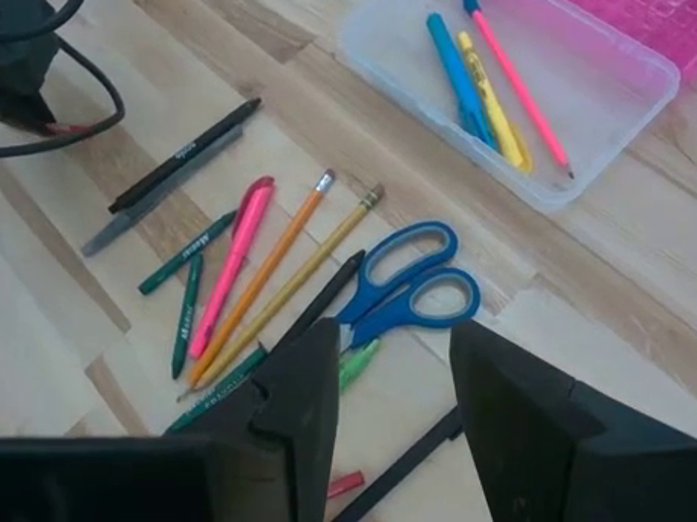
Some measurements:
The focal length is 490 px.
### If a detector's box slid from the black pen at column 138, row 191 onto the blue scissors by mistake, did it slide right or left?
Options: right | left
right

### Would the centre of the photo get closer to the blue pen at column 475, row 123 if the blue pen at column 475, row 123 were nudged slightly rightward?
Options: yes | no
no

### Rotate this image 180 degrees: would the black pen at column 138, row 191 then appear lower than the blue scissors?
Options: yes | no
yes

### If I crop the image to keep only what lies right of the gripper, will the blue pen at column 475, row 123 still be in the crop?
Options: yes | no
yes

